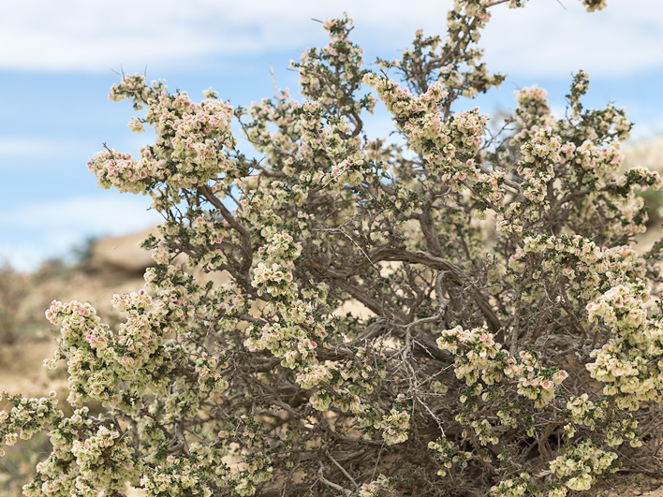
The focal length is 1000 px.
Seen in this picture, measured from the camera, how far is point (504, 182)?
213 inches

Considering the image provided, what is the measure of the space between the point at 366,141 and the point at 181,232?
4.52 ft

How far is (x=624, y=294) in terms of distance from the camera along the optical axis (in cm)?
434

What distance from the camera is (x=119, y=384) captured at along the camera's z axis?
5129 millimetres

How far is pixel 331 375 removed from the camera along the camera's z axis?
482 cm

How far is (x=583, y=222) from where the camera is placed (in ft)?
19.5

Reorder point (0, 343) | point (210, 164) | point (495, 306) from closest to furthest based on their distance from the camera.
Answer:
point (210, 164) < point (495, 306) < point (0, 343)

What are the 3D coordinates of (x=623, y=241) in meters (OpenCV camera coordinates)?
(1.75, -0.04, 6.09)

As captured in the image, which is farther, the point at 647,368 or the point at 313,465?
the point at 313,465

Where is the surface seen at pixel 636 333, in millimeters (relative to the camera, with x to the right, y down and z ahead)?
(1308, 368, 4344)

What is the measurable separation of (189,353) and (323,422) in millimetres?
995

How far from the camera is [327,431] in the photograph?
5.54 m

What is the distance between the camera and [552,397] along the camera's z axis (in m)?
4.79

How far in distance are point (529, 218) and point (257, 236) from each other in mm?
1431

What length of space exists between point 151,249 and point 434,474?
1.99 m

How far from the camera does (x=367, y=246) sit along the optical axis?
18.3ft

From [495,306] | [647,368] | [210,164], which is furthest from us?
[495,306]

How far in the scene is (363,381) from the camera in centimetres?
491

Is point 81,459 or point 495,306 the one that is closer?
point 81,459

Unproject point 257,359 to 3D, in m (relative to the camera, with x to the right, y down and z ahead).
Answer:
(-0.41, 0.62, 5.56)

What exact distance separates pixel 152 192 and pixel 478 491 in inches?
90.6

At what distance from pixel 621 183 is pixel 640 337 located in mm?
1386

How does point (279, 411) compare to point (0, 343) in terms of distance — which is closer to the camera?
point (279, 411)
